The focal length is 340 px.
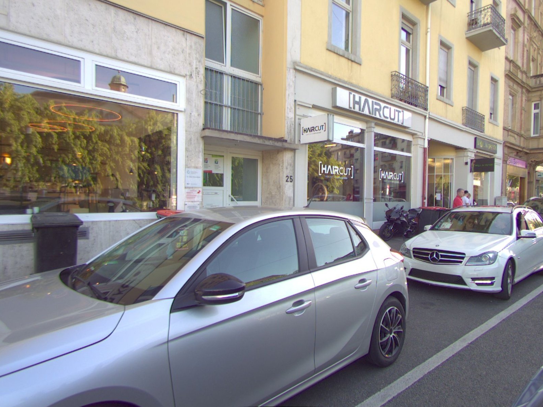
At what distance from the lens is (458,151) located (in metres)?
15.6

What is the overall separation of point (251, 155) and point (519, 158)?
1917 centimetres

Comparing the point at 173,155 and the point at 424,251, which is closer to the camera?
the point at 424,251

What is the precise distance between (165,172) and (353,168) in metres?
5.50

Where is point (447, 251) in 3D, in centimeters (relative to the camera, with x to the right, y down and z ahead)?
(284, 74, 536)

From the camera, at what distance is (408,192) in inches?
494

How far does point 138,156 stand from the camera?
28.4 feet

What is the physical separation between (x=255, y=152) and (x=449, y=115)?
31.3ft

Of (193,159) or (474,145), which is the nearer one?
(193,159)

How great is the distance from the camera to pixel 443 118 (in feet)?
43.0

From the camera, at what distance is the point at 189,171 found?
6.54 m

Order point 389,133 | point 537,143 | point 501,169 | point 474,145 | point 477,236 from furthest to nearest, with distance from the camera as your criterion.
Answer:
point 537,143
point 501,169
point 474,145
point 389,133
point 477,236

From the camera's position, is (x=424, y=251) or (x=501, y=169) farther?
(x=501, y=169)

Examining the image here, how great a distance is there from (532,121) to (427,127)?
14018mm

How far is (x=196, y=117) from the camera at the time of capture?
21.6 feet

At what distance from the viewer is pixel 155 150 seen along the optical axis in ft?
25.7

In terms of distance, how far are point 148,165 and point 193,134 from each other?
2.23 m

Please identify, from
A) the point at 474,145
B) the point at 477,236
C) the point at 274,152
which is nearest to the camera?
the point at 477,236

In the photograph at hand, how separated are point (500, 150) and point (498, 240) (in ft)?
50.6

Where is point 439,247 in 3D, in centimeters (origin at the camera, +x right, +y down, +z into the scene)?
(277, 69, 545)

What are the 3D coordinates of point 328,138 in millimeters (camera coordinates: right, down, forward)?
(1301, -1452, 7738)

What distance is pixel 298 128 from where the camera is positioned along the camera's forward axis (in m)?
8.35

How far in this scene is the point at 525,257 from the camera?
18.5 feet
